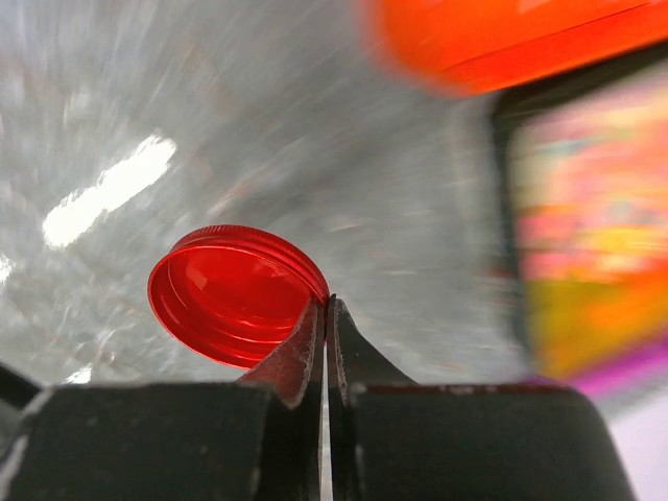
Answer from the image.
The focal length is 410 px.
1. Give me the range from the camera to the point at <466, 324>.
roughly 0.285 m
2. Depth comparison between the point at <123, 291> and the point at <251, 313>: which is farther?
the point at <123, 291>
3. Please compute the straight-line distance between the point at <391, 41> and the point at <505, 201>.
roughly 0.114 m
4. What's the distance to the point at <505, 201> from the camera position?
roughly 0.237 m
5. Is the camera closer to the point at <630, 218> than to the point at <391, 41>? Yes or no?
no
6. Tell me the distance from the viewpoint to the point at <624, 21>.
roughly 0.193 m
